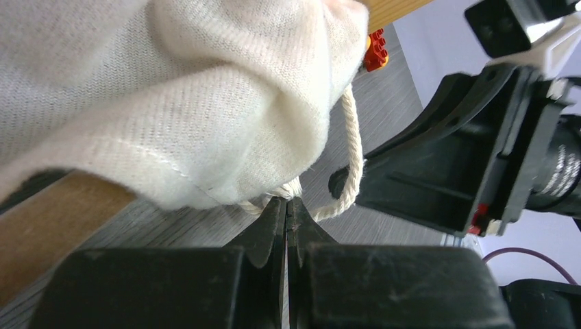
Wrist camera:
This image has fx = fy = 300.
Subtracting the depth of the point at [298, 205] from that of the point at [509, 168] gives 1.6 inches.
Seen from the camera, the point at [196, 220] lies at a depth of 6.5 inches.
The distance of the point at [392, 185] from the point at [199, 59] is about 5.7 inches.
